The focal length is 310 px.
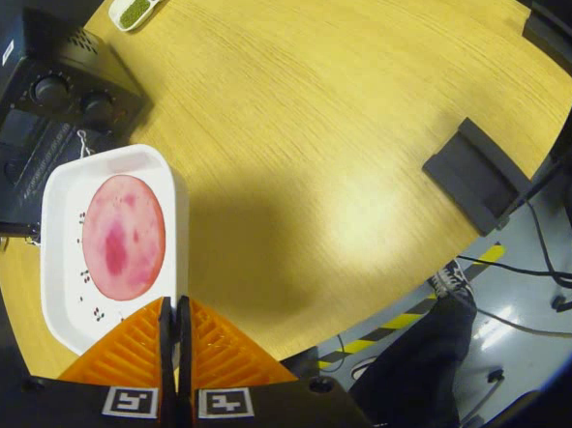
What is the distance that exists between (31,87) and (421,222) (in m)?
0.40

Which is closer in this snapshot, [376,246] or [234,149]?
[376,246]

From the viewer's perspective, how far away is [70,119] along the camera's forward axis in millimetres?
280

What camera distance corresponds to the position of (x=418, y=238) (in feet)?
0.75

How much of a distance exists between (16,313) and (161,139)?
2.241 ft

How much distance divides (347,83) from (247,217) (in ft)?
0.59

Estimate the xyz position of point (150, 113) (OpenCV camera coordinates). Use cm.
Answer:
(-18.0, -15.7, 37.4)

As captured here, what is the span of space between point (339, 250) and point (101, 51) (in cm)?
43.4

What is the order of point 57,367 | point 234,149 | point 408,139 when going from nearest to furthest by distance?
1. point 408,139
2. point 234,149
3. point 57,367

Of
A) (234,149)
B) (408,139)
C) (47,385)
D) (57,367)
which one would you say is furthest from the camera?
(57,367)

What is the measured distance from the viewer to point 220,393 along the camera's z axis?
0.237 feet

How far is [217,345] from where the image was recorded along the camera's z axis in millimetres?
108

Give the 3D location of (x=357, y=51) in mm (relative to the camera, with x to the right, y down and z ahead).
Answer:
(86, -178, 269)

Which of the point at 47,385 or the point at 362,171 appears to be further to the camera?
the point at 362,171

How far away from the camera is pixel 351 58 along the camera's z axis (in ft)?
0.89

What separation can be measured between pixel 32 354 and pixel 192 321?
28.67 inches

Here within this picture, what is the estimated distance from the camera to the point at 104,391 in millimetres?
61

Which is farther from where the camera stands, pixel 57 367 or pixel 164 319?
pixel 57 367

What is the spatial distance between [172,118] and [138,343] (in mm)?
337

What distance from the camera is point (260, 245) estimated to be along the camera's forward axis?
29.2 cm

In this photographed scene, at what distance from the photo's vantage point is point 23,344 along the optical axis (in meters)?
0.51

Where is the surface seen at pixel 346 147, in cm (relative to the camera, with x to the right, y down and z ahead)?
(5.6, -6.4, 26.7)

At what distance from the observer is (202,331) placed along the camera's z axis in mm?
117
